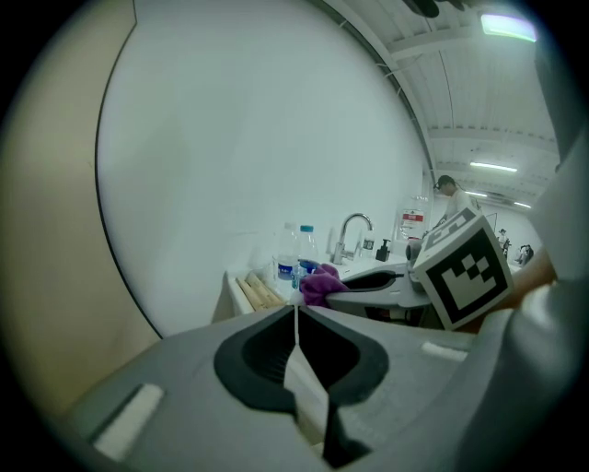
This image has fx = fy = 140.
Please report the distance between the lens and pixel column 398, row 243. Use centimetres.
125.5
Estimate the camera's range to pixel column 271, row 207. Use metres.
0.491
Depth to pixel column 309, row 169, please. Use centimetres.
55.4
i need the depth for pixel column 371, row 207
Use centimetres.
92.2
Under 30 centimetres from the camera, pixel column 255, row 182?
no
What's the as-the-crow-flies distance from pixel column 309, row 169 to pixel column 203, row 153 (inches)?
15.8
